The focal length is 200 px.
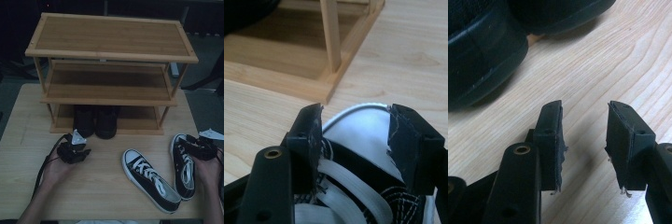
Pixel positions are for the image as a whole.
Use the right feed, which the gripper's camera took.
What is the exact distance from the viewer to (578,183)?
0.377 ft

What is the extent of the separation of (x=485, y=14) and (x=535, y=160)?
0.079 meters

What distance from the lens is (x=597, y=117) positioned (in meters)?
0.132

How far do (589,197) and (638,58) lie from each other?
0.105m

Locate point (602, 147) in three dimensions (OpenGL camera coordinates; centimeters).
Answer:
(2.6, -2.1, -12.3)

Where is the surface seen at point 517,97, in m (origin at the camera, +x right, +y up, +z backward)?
(-0.029, 0.010, -0.142)

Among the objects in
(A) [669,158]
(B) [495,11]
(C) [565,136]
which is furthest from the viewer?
(C) [565,136]

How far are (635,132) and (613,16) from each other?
0.444 ft

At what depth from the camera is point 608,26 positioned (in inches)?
6.55

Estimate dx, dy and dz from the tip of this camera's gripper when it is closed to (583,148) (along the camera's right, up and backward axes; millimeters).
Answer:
(1, -15, -10)

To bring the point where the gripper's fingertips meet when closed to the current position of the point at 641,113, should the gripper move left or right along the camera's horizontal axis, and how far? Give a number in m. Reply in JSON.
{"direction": "right", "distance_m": 0.040}

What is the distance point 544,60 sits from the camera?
0.509 ft

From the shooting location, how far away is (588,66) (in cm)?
15.0

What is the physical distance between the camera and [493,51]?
10.8cm

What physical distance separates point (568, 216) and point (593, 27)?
5.55 inches

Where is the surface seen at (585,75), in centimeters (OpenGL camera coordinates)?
(1.9, 2.6, -14.6)

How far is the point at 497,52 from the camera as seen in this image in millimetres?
110

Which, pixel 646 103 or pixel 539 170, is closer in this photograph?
pixel 539 170

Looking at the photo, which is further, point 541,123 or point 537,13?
point 537,13

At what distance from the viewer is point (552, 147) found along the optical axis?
0.073 meters

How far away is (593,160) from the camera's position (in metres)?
0.120

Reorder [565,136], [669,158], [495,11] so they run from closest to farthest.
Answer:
1. [669,158]
2. [495,11]
3. [565,136]

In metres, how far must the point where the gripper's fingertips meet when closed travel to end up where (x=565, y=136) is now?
0.019

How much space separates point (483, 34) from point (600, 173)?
0.319ft

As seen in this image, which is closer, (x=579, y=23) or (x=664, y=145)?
(x=664, y=145)

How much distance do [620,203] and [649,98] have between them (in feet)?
0.232

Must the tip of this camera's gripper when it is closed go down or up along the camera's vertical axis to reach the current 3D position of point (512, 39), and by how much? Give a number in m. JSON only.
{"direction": "up", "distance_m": 0.050}
